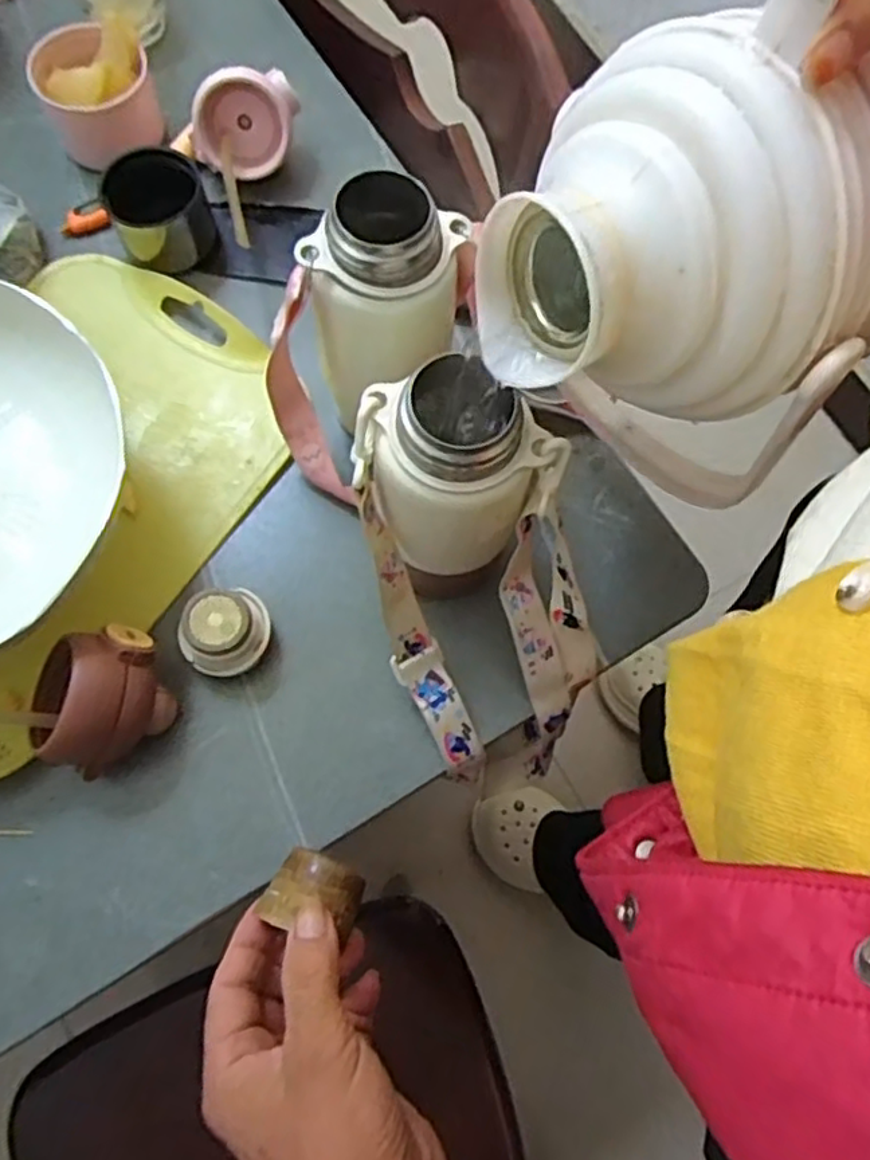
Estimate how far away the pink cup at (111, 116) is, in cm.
58.4
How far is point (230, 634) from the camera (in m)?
0.449
